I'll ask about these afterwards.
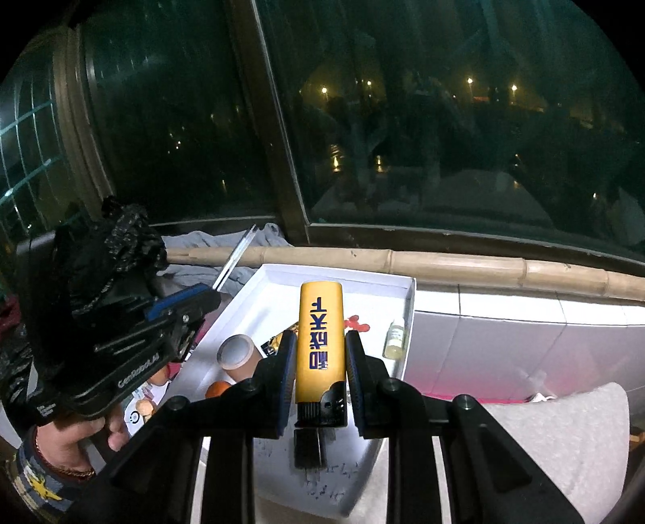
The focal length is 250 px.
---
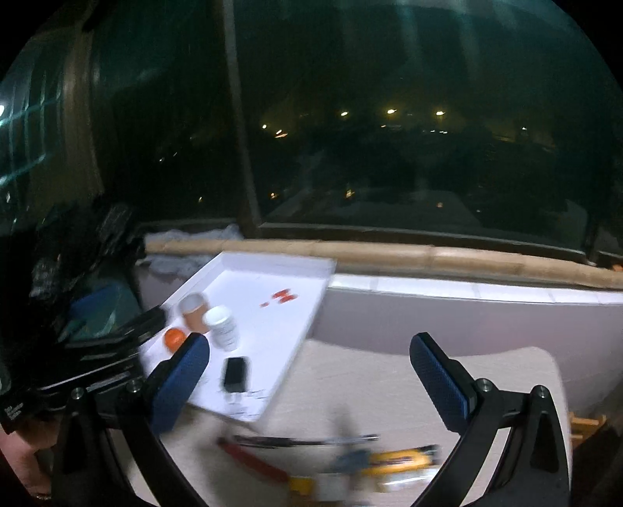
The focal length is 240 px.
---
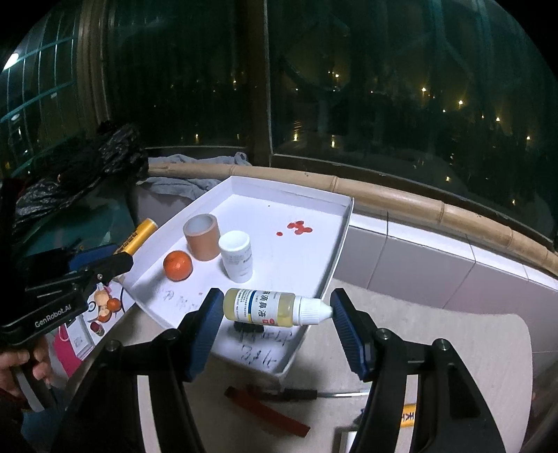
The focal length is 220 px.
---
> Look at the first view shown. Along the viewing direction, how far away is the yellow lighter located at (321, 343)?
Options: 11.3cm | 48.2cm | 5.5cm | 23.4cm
11.3cm
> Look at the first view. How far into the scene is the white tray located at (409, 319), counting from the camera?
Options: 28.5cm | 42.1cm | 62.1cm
28.5cm
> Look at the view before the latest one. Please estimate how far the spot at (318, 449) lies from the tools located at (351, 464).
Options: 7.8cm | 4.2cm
4.2cm
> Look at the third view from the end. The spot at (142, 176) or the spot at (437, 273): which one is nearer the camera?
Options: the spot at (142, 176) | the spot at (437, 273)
the spot at (437, 273)
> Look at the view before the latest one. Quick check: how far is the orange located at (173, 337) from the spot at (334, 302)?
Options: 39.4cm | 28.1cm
28.1cm
